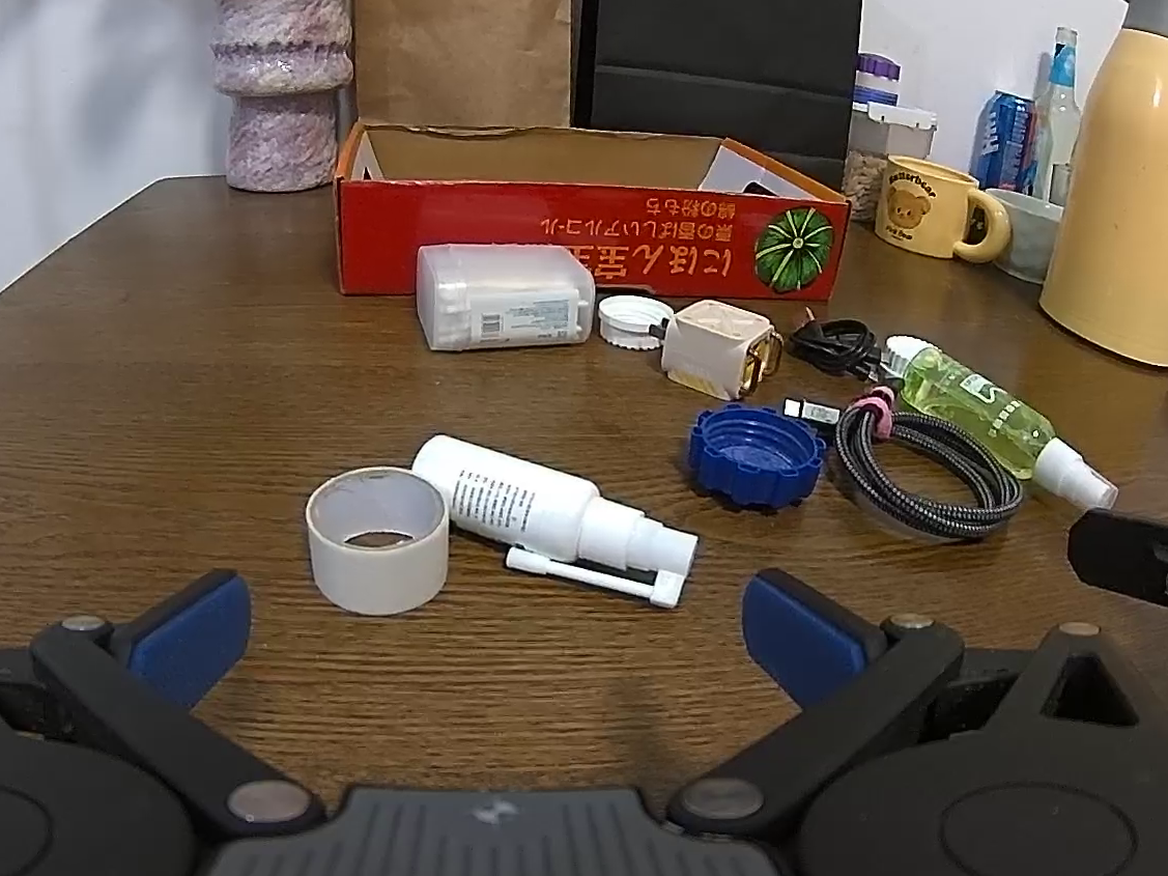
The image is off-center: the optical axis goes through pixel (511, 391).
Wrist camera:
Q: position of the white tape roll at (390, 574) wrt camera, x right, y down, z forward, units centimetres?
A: (-3.2, 5.5, 22.1)
